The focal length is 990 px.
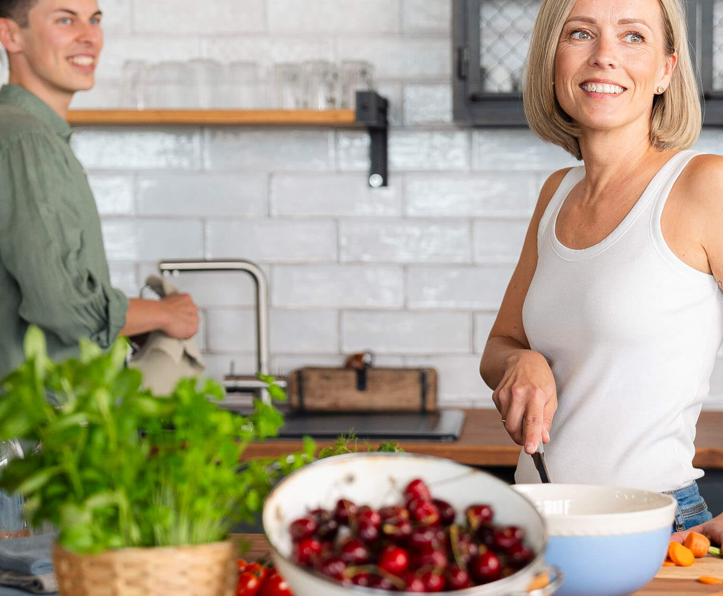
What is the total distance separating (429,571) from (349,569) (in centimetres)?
6

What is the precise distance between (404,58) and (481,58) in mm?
349

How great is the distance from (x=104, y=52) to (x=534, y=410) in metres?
2.19

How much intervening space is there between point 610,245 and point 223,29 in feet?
5.99

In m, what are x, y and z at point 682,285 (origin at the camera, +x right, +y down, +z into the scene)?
(0.49, -0.02, 1.53)

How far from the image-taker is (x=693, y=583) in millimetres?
1148

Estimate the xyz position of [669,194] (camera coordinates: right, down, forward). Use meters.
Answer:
(0.49, -0.16, 1.56)

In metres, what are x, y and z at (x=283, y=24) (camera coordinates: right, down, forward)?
(-0.24, -0.85, 3.03)

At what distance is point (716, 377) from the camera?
2940 mm

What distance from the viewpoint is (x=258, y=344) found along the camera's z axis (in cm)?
283

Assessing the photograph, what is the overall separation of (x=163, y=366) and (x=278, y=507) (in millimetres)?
1776

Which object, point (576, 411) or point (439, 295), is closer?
point (576, 411)

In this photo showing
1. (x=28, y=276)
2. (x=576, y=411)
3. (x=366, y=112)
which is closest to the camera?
(x=576, y=411)

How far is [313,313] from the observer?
3069mm

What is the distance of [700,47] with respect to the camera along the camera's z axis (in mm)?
2573

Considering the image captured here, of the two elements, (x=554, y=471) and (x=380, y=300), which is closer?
(x=554, y=471)

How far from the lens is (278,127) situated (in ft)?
9.92

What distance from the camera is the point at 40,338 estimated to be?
82 cm

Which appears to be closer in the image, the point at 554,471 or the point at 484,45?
the point at 554,471

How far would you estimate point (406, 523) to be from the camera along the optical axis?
0.82 metres

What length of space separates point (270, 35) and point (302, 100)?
1.21 feet

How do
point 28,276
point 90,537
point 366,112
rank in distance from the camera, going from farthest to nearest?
point 366,112, point 28,276, point 90,537

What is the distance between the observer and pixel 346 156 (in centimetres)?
304
